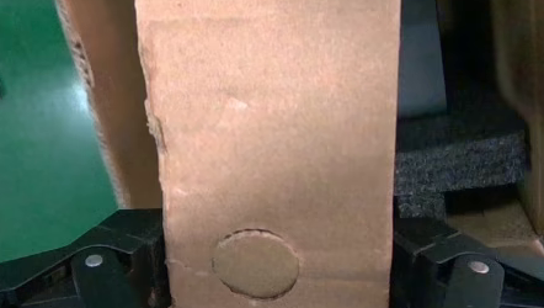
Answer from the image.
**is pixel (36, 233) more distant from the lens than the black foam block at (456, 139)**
Yes.

